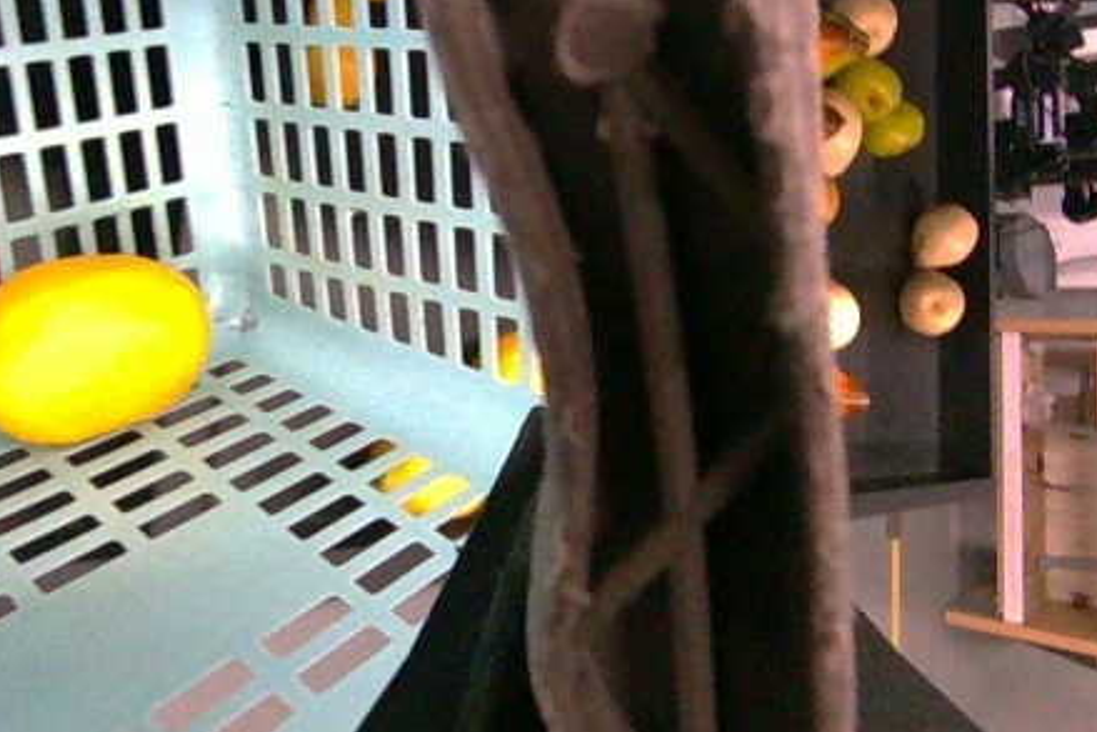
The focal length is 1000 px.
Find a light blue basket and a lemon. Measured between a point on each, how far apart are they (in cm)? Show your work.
Light blue basket: pixel (28, 51), depth ≈ 30.6 cm
Lemon: pixel (78, 348), depth ≈ 29.5 cm
Difference in the image plane ≈ 9.3 cm
Depth difference = 30.6 − 29.5 = 1.1 cm
Straight-line distance = √(difference in the image plane² + depth difference²) = √(9.3² + 1.1²) = 9.4 cm
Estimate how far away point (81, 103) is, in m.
0.325
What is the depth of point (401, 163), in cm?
31.0
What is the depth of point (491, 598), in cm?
7.7
